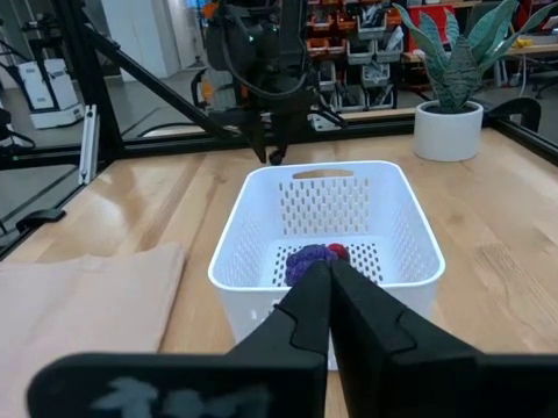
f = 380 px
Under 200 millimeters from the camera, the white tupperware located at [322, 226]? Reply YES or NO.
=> NO
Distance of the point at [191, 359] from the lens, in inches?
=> 1.4 inches
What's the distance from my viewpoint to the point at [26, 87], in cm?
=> 473.8 centimeters
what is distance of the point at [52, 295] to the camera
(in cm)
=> 37.9 centimeters
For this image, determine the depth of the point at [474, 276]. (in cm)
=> 34.8 centimeters
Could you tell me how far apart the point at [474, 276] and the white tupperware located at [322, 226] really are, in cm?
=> 16.1 centimeters
